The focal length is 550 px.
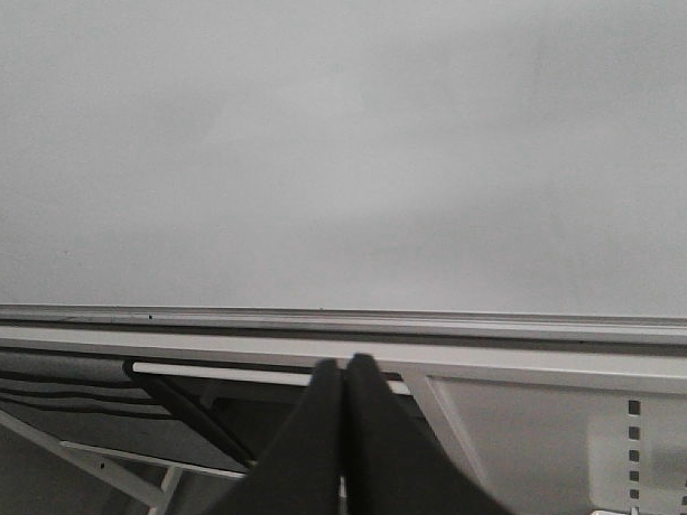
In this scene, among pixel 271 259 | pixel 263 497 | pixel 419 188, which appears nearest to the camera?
pixel 263 497

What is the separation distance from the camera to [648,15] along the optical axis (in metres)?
0.17

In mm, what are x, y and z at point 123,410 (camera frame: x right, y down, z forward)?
(-261, 181, 662)

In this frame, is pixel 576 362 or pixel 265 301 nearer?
pixel 576 362

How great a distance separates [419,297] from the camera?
31.4 cm

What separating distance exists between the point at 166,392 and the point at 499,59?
0.52m

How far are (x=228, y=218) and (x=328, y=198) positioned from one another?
68mm

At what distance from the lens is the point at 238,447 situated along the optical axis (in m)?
0.72

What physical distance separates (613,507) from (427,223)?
1.295ft

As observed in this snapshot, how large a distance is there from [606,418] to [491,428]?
0.10 m

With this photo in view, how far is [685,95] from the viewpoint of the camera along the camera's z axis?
183 millimetres

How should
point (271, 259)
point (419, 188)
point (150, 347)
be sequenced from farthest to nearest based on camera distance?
point (150, 347)
point (271, 259)
point (419, 188)

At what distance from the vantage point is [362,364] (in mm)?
107

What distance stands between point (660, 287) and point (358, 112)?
162 mm

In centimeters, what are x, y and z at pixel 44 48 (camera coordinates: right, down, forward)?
(-13.2, -9.2, 24.5)

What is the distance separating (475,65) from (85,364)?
532 millimetres

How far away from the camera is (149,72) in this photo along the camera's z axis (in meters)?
0.24

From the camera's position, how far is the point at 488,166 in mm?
228

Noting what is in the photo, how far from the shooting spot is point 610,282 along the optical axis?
262mm

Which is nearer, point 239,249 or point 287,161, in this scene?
point 287,161

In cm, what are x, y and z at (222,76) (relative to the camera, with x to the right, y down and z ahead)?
(-5.1, -7.6, 23.0)

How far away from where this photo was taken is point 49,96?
0.878ft

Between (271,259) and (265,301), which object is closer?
(271,259)
